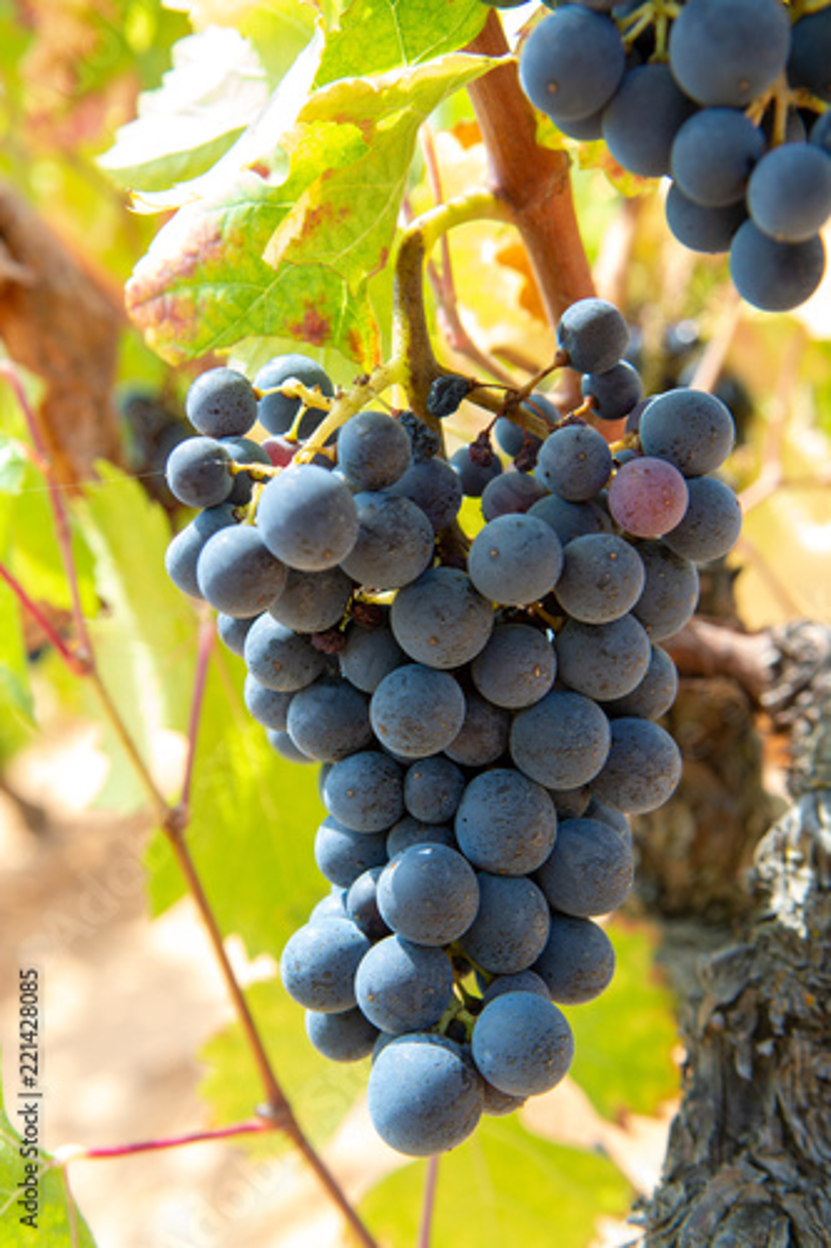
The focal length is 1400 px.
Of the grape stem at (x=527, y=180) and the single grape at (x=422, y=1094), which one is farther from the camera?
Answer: grape stem
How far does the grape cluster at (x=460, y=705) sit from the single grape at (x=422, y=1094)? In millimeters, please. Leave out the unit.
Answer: 48
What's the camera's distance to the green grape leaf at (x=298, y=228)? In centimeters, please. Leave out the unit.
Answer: 19.1
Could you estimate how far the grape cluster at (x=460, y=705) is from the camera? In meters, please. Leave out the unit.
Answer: 0.179
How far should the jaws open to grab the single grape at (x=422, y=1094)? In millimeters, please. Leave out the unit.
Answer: 15
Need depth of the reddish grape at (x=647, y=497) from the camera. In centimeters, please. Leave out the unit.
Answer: 17.8
